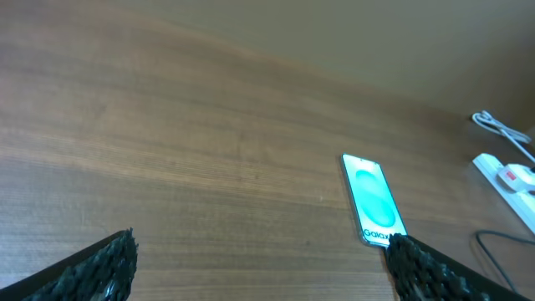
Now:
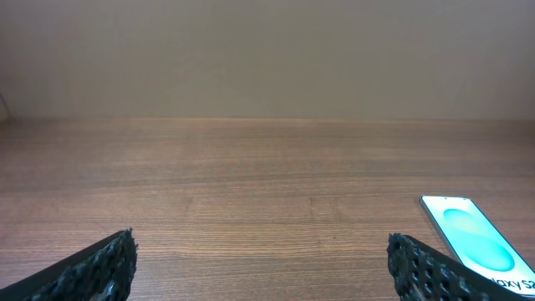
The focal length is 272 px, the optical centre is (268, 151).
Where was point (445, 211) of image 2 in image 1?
[357, 172]
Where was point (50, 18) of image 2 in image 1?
out of view
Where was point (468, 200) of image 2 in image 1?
[377, 165]
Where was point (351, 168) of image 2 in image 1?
[286, 114]
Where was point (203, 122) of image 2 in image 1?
[133, 19]
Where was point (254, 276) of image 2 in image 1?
[167, 202]
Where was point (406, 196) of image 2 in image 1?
[329, 151]
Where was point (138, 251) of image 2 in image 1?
[23, 154]
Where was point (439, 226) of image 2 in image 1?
[350, 183]
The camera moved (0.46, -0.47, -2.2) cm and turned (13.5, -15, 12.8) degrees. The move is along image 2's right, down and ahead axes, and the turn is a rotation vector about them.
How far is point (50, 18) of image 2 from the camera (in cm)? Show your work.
Match in image 1: out of view, so can't triangulate
Depth: about 51.9 cm
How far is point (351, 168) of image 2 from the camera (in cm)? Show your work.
Match in image 1: (286, 114)
Lens distortion: small
Without the rotation = (286, 114) rotated by (-13.5, 15, -12.8) degrees = (358, 167)
Parallax in x = 358 - 351 = 7 px, too small to triangulate
Depth: about 45.8 cm
